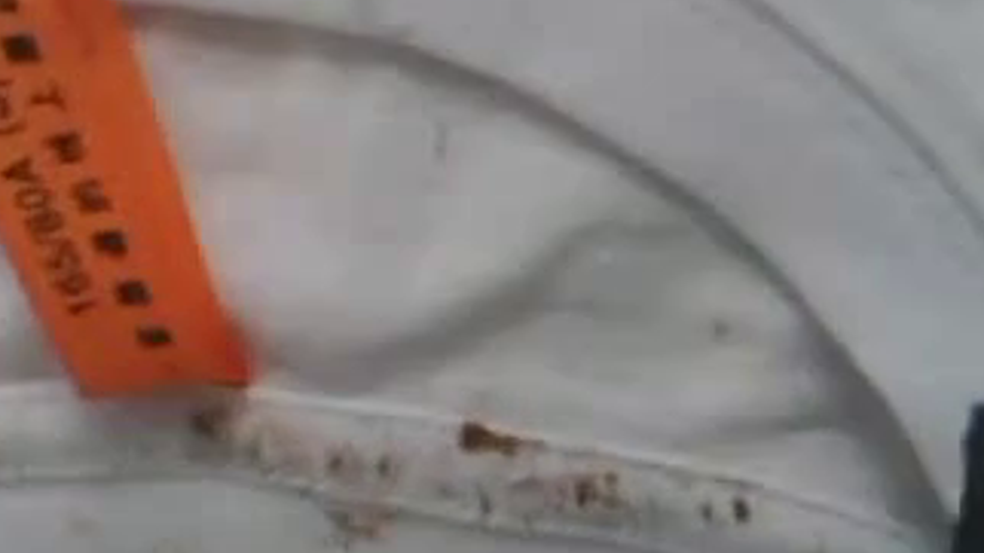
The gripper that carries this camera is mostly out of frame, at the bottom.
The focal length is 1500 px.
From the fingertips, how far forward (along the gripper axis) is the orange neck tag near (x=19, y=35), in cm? About 2.8 cm.
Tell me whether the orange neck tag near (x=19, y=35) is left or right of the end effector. left
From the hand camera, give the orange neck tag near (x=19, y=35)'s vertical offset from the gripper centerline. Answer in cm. 3.2 cm up in the tool frame.
